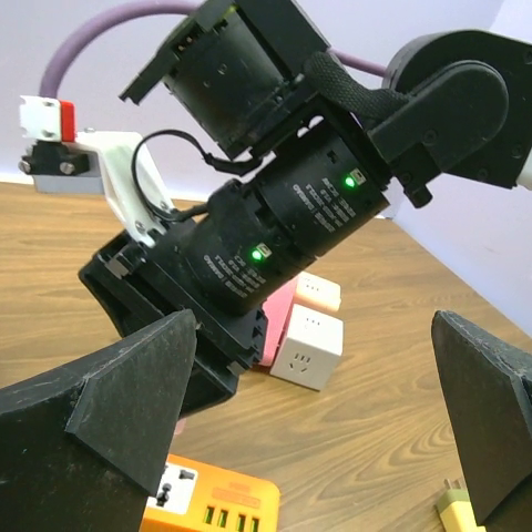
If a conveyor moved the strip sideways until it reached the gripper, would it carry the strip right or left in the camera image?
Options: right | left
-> right
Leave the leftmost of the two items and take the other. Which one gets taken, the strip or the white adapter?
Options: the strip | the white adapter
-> the white adapter
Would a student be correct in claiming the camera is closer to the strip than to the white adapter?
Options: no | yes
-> yes
